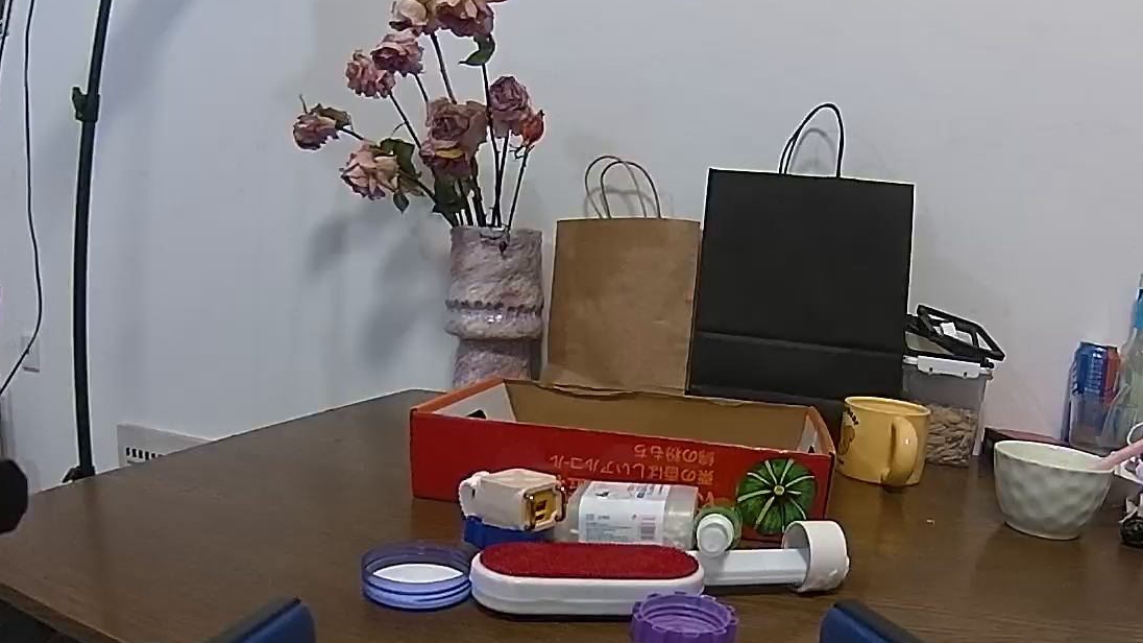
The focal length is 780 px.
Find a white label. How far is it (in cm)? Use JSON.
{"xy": [632, 513], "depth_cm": 49.1}
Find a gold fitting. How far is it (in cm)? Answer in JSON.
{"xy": [544, 508], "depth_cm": 49.3}
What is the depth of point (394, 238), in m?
1.157
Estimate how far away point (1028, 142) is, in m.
0.829
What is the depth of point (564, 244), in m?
1.030
